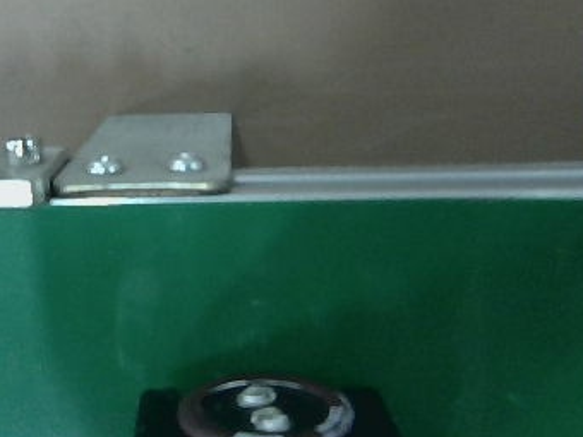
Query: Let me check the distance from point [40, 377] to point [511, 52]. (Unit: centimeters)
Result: 14.1 cm
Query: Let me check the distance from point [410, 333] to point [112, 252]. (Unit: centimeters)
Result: 5.9 cm
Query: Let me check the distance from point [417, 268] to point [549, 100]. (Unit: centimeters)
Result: 8.4 cm
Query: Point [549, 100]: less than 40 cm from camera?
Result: yes
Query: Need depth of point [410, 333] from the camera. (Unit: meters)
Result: 0.158 m
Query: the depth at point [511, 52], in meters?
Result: 0.210 m
